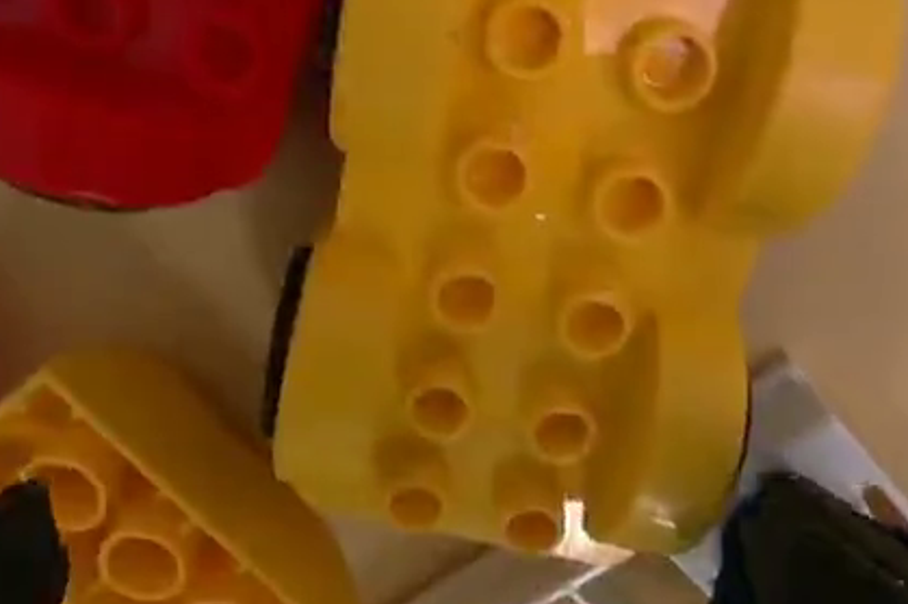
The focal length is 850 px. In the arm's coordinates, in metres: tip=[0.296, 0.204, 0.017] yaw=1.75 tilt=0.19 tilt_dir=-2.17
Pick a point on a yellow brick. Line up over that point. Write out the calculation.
Yellow brick: at (623, 29)
Where the gripper would land: (418, 461)
Error right in the picture ≈ 0.022 m
Error up in the picture ≈ 0.053 m
Picture right, in the arm's axes = (cos(yaw), sin(yaw)) = (cos(1.75), sin(1.75)) = (-0.178, 0.984)
Picture up, in the arm's axes = (-sin(yaw), cos(yaw)) = (-0.984, -0.178)
Move = error right · picture right + error up · picture up = 0.022 · (-0.178, 0.984) + 0.053 · (-0.984, -0.178) = (-0.056, 0.012) m
New position = tip + move = (0.296, 0.204) + (-0.056, 0.012) = (0.240, 0.216) m
Distance to move = √((-0.056)² + 0.012²) = 0.057 m
Lined up to begin with (within 0.02 m)? 0.057 ≥ 0.02, so no
